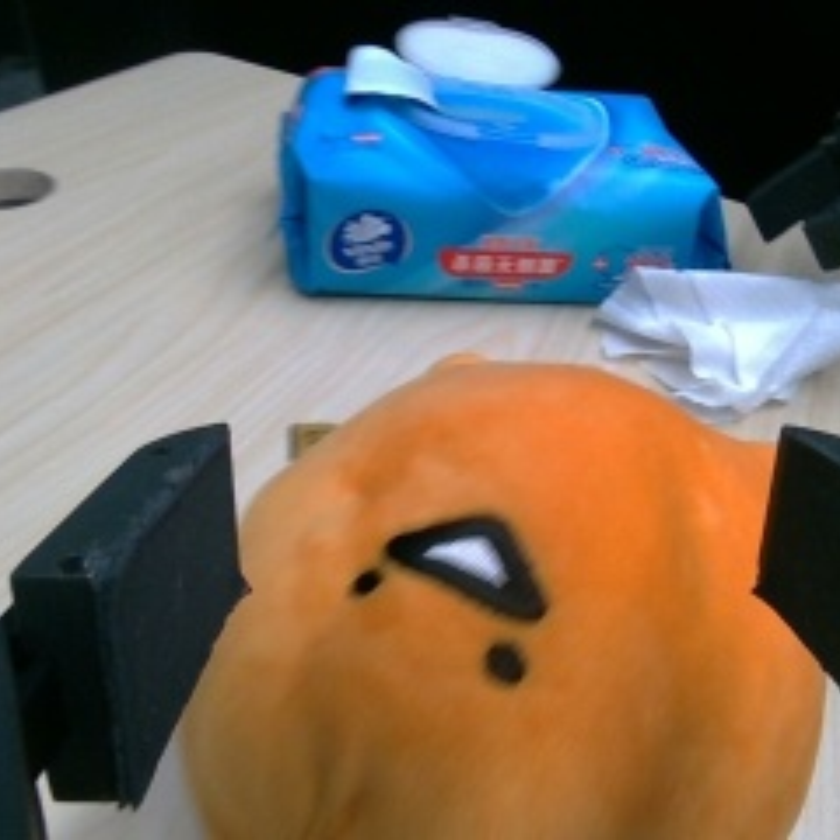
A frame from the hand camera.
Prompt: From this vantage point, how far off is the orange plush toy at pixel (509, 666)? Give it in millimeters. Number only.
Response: 110

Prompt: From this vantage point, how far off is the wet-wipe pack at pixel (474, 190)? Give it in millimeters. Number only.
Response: 320

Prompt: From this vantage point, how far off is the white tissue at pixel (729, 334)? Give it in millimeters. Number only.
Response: 315

